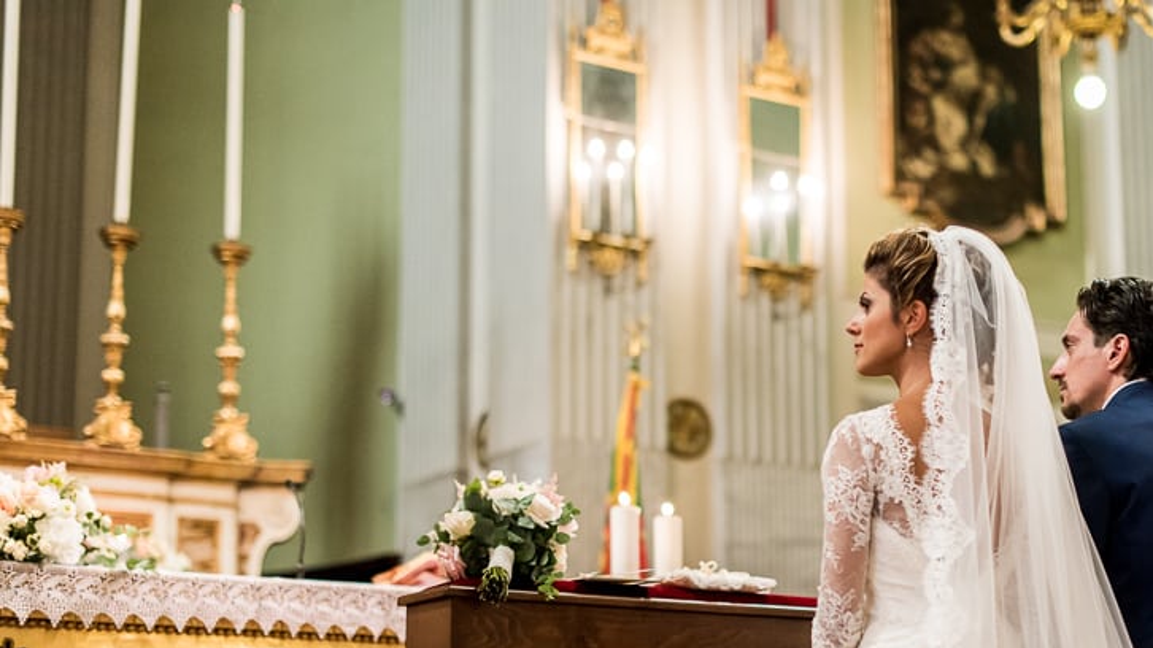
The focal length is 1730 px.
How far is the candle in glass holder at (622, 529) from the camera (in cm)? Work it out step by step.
Endpoints: (625, 491), (625, 577)
Actual size ~ 25.2 cm
Size in the image = 577 - 491 = 86 px
Depth = focal length * actual size / size in the image = 1730 * 25.2 / 86 = 506.9 cm
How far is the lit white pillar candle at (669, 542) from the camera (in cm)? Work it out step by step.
Endpoints: (667, 501), (666, 573)
Actual size ~ 21.6 cm
Size in the image = sqrt((667 - 666)**2 + (573 - 501)**2) = 72 px
Depth = focal length * actual size / size in the image = 1730 * 21.6 / 72 = 519.0 cm
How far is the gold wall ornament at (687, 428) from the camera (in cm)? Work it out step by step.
Endpoints: (689, 397), (689, 461)
Actual size ~ 37.6 cm
Size in the image = 461 - 397 = 64 px
Depth = focal length * actual size / size in the image = 1730 * 37.6 / 64 = 1016.4 cm
